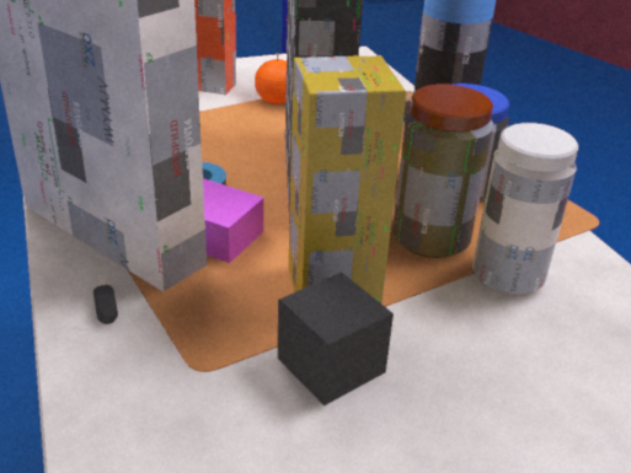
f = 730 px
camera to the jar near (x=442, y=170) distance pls 61.8 cm
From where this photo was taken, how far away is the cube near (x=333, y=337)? 49.5 cm
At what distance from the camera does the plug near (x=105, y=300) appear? 58.7 cm
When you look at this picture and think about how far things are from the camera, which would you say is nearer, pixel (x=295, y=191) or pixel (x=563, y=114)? pixel (x=295, y=191)
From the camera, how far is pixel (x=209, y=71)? 95.4 cm
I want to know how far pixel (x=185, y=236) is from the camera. 61.1 cm
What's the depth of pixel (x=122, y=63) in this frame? 51.8 cm
